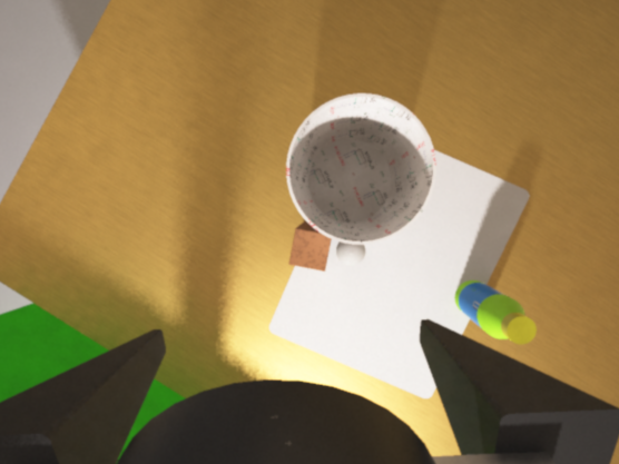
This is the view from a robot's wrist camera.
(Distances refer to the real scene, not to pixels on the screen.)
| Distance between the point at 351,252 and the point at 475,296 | 163mm |
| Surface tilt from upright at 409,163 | 2 deg |
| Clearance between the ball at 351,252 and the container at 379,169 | 13mm |
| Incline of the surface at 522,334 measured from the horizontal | 0 deg |
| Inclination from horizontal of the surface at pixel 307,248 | 0 deg |
